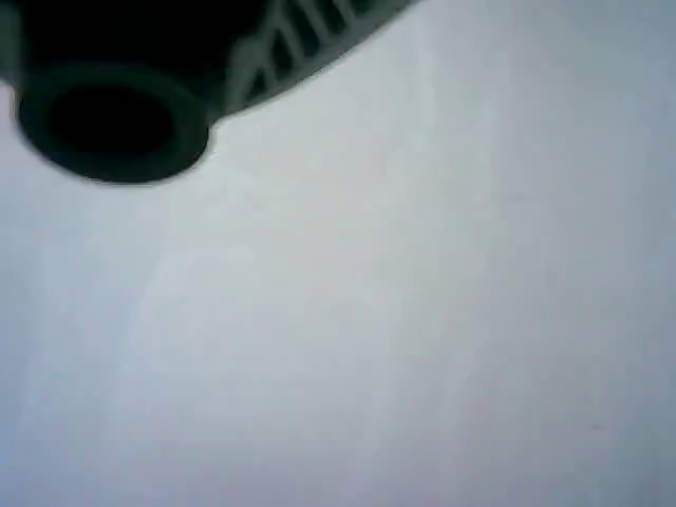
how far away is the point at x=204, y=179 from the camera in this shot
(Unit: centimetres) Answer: roughly 23.5cm
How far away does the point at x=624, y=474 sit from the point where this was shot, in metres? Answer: roughly 0.264m
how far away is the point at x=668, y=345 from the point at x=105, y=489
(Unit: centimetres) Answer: roughly 31.2cm
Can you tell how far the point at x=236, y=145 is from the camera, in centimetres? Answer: roughly 23.2cm
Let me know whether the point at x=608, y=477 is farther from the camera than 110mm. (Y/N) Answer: Y
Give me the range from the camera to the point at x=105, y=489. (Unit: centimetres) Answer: roughly 26.6cm
